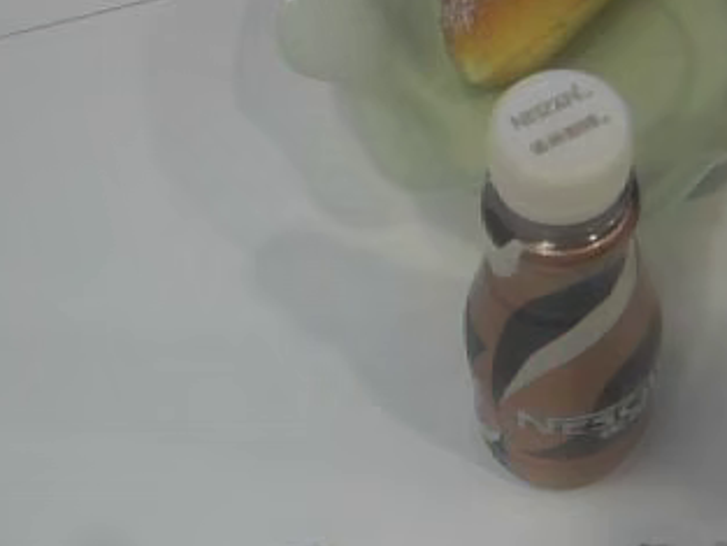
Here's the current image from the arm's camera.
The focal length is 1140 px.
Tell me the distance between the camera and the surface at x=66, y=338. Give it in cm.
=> 43.3 cm.
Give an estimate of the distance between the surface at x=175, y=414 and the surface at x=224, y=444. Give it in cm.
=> 2.2 cm.
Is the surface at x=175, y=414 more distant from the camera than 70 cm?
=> No.
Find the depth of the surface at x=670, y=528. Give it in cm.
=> 36.1 cm.
